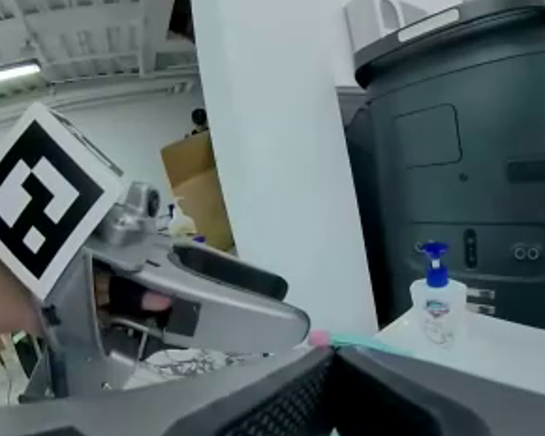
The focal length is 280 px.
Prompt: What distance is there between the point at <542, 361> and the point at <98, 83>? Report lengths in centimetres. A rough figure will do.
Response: about 414 cm

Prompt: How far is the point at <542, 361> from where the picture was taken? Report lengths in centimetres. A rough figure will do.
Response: about 23 cm

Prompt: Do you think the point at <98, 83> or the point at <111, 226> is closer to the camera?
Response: the point at <111, 226>

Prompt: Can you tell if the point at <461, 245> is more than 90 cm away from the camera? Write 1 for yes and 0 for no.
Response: 0

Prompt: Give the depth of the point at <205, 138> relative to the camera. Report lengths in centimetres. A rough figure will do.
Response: about 145 cm

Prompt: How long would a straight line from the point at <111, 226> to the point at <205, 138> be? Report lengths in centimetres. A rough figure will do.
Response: about 139 cm

